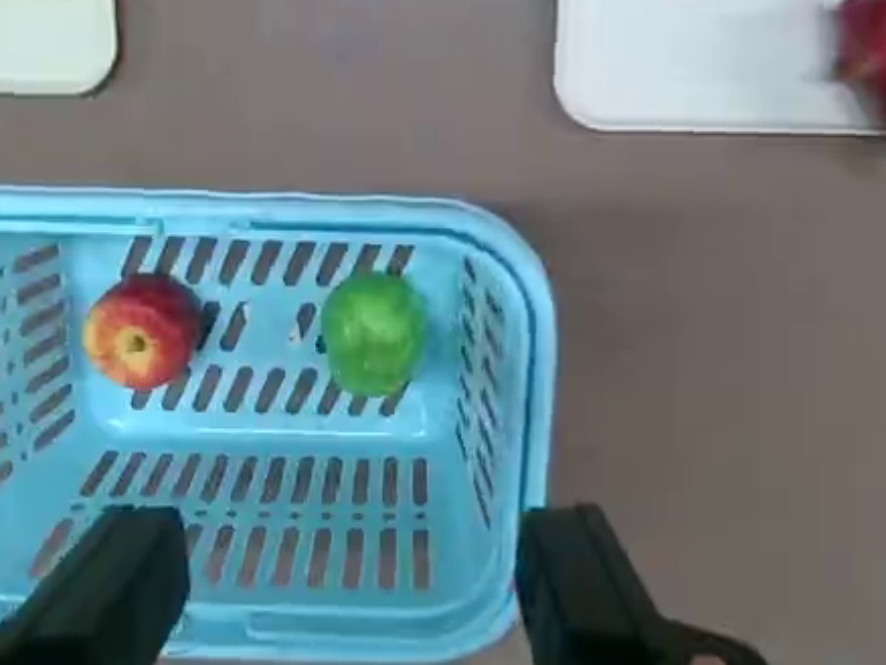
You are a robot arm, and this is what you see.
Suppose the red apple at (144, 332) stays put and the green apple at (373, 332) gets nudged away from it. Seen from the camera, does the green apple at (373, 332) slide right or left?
Right
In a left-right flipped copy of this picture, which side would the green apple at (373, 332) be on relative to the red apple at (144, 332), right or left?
Left
